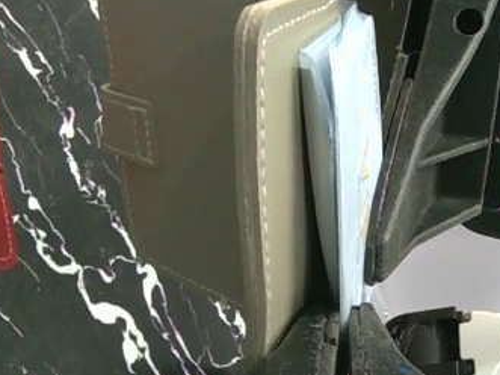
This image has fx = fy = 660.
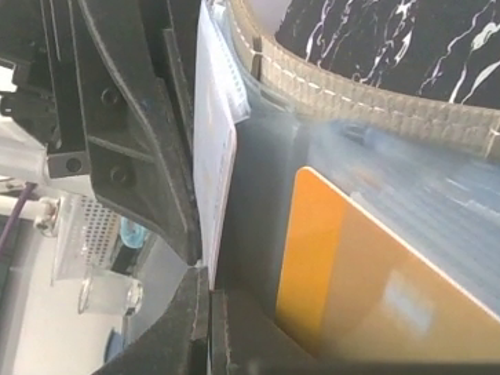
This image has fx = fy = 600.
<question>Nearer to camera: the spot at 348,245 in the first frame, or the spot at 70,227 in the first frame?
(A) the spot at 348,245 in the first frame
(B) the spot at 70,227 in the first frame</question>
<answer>A</answer>
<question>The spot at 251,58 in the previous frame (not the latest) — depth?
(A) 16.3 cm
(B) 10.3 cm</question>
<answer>B</answer>
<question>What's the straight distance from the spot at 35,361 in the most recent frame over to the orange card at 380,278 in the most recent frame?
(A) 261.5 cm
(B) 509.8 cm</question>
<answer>A</answer>
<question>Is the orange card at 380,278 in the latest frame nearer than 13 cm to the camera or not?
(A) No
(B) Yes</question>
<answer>B</answer>
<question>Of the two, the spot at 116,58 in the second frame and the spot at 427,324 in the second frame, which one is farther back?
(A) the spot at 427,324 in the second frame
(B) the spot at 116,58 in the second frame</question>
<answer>B</answer>
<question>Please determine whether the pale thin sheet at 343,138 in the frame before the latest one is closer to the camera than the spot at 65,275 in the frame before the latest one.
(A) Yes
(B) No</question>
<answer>A</answer>
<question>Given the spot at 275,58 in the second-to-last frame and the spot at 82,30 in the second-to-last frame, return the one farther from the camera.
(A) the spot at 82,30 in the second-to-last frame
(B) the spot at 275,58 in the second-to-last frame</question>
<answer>A</answer>
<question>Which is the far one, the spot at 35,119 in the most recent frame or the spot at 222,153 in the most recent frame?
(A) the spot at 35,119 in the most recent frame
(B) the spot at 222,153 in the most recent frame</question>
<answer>A</answer>
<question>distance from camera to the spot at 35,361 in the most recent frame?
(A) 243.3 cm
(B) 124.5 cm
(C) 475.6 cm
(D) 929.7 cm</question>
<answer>A</answer>
